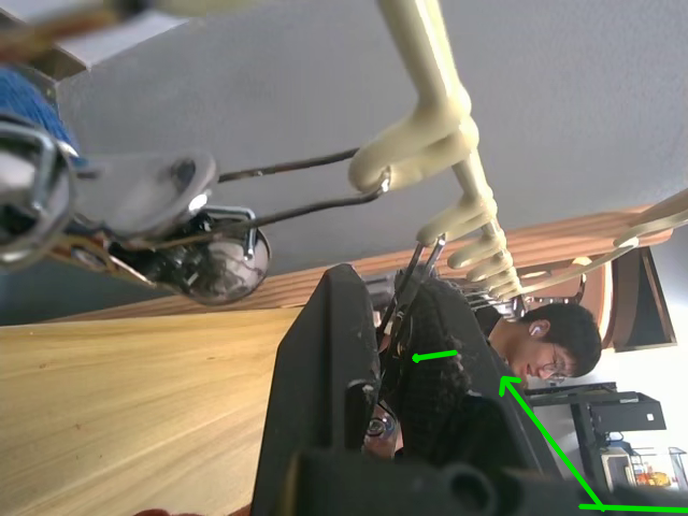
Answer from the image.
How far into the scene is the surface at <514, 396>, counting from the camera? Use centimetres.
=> About 6.5 cm
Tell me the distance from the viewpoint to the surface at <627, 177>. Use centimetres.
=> About 44.7 cm
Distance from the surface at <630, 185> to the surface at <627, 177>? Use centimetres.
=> About 0.9 cm
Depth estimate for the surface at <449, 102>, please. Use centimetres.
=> About 7.9 cm
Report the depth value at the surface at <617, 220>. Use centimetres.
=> About 43.5 cm
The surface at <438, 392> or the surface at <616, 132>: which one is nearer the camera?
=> The surface at <438, 392>
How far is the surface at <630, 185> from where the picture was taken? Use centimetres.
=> About 44.9 cm
